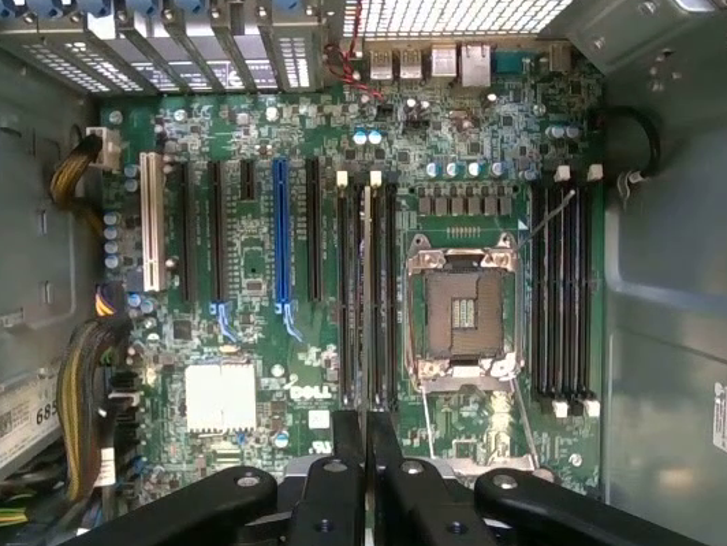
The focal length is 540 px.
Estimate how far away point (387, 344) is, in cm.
34.6
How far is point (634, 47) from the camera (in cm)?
25.3
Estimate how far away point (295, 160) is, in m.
0.34
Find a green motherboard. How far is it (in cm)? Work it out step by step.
Pixel: (241, 367)
Endpoints: (107, 281), (532, 272)
Size in pixels = √((532 - 107)² + (281 - 272)²) = 425 px
Real size ≈ 27.4 cm
Depth = focal length · real size / size in pixels = 540 · 27.4 / 425 = 34.8 cm
